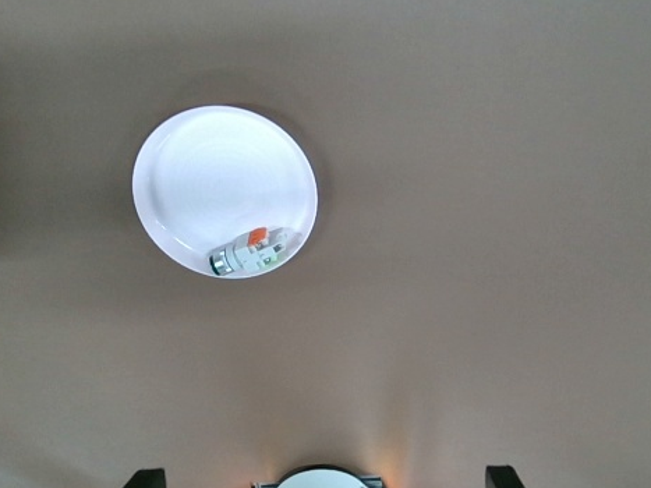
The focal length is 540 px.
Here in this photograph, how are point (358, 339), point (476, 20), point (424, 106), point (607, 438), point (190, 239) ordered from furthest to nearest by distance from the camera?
point (607, 438)
point (358, 339)
point (190, 239)
point (424, 106)
point (476, 20)

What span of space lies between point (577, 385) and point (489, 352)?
0.460 feet

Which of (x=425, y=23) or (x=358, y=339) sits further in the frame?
(x=358, y=339)

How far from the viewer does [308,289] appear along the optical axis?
0.624 meters

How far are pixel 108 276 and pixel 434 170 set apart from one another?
0.378 m

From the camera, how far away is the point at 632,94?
1.727 ft

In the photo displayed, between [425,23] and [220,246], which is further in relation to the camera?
[220,246]

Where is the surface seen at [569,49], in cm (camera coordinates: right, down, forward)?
(23.3, -18.6, 51.0)

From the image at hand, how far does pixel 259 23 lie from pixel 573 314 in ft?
1.575

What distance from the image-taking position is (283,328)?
0.647m

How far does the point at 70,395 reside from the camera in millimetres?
690

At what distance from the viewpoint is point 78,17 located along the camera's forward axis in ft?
1.667

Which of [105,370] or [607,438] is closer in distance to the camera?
[105,370]

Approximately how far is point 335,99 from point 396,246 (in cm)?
17.2

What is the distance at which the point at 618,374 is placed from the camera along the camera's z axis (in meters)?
0.676

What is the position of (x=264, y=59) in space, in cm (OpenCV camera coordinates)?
(-5.6, -17.2, 52.0)

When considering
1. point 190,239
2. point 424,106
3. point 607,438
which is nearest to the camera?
point 424,106

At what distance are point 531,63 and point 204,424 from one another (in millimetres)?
581

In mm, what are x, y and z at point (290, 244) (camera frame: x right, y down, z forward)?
(-36, 1, 579)

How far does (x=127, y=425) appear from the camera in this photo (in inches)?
28.04

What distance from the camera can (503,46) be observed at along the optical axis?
511 millimetres

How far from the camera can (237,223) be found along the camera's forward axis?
583mm

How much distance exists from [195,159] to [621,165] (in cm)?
44.3
